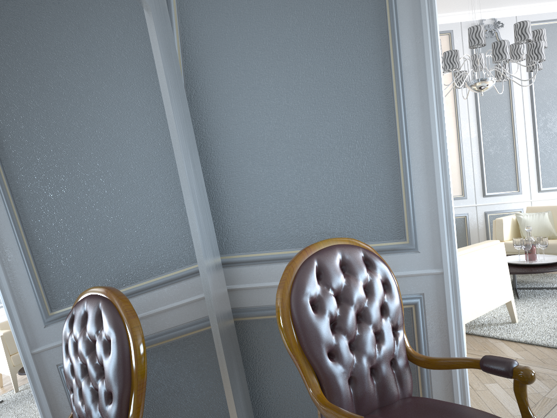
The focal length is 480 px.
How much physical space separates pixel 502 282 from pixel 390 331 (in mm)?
1880

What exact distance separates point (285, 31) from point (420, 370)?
1304mm

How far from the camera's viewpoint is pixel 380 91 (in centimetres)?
171

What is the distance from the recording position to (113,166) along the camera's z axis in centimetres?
92

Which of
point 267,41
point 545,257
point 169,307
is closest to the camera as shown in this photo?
point 169,307

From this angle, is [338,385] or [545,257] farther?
[545,257]

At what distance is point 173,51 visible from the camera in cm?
160

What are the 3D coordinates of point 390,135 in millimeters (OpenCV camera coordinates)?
(397, -230, 1714)

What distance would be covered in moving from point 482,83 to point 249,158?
280cm

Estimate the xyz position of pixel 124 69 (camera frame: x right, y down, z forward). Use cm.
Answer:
(-35, -30, 111)

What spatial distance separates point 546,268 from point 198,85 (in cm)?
316

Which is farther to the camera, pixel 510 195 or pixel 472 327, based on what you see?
pixel 510 195

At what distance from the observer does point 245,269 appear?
1750mm

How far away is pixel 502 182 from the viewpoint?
5.26 m

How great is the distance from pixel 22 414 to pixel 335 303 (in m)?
1.01

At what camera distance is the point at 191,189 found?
1467mm

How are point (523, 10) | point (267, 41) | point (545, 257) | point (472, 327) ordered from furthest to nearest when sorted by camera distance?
point (523, 10), point (545, 257), point (472, 327), point (267, 41)

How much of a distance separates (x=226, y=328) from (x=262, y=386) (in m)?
0.36

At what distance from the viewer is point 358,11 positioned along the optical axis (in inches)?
67.3

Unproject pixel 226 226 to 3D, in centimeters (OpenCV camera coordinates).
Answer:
(-19, 9, 175)

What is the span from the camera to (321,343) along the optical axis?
1.35 m

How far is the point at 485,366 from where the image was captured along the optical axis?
54.4 inches

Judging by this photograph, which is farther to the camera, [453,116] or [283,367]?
[453,116]
